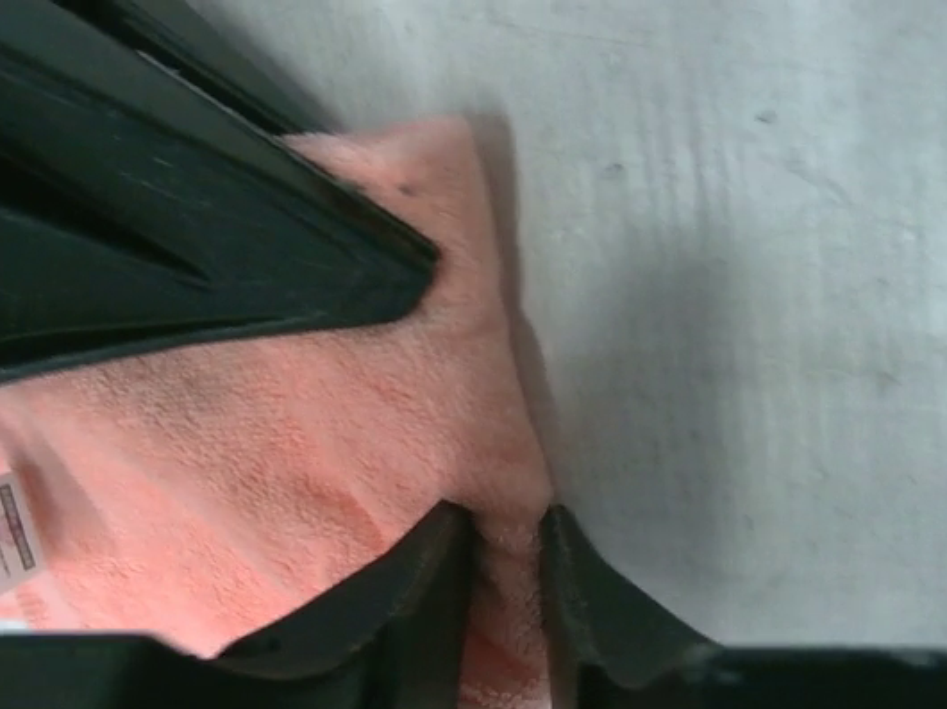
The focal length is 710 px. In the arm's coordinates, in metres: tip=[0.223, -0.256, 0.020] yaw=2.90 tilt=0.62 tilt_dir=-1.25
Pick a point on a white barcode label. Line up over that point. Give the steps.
White barcode label: pixel (2, 554)
Going straight down, the gripper lands at: (505, 517)
Gap right in the picture: about -0.135 m
Gap up in the picture: about -0.026 m
Picture right, in the arm's axes = (cos(yaw), sin(yaw)) = (cos(2.90), sin(2.90)) = (-0.971, 0.239)
Picture up, in the arm's axes = (-sin(yaw), cos(yaw)) = (-0.239, -0.971)
Move = gap right * picture right + gap up * picture up = -0.135 * (-0.971, 0.239) + (-0.026) * (-0.239, -0.971) = (0.137, -0.007) m
Target = tip + move = (0.223, -0.256) + (0.137, -0.007) = (0.360, -0.263) m
Distance to move = sqrt(0.137^2 + (-0.007)^2) = 0.137 m
Lined up before moving (within 0.02 m)? 0.137 >= 0.02, so no
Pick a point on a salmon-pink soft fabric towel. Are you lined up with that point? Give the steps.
Salmon-pink soft fabric towel: pixel (208, 483)
Going straight down, the gripper lands at: (505, 517)
Gap right in the picture: about -0.072 m
Gap up in the picture: about 0.000 m
Picture right, in the arm's axes = (cos(yaw), sin(yaw)) = (cos(2.90), sin(2.90)) = (-0.971, 0.239)
Picture up, in the arm's axes = (-sin(yaw), cos(yaw)) = (-0.239, -0.971)
Move = gap right * picture right + gap up * picture up = -0.072 * (-0.971, 0.239) + 0.000 * (-0.239, -0.971) = (0.070, -0.017) m
Target = tip + move = (0.223, -0.256) + (0.070, -0.017) = (0.293, -0.273) m
Distance to move = sqrt(0.070^2 + (-0.017)^2) = 0.072 m
Lined up (within 0.02 m)? 0.072 >= 0.02, so no
